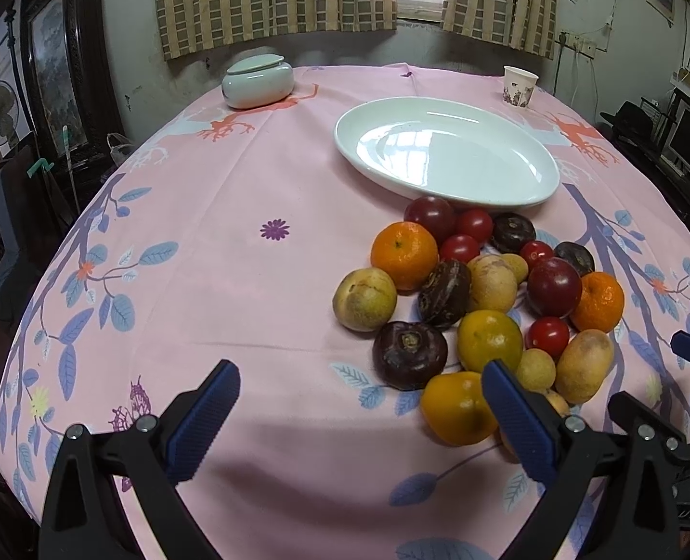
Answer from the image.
If you stretched a string from the spot at (582,328) straight to the spot at (385,527), how long would it be (cm)? 17.6 cm.
distance camera the spot at (152,458)
Use cm. 5.2 cm.
The spot at (458,268) from the spot at (286,473), distance (cm)? 14.8 cm.
